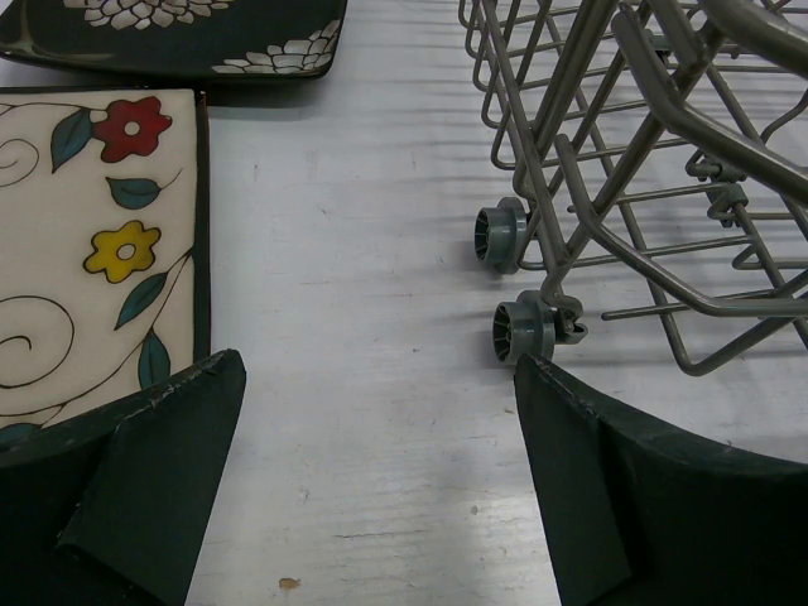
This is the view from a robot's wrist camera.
For someone standing in front of the camera and facing it, is the cream floral square plate at (105, 287) to their right or left?
=> right
To bring the cream floral square plate at (105, 287) to the middle of the view, should the image content be dragged left or right?
=> right
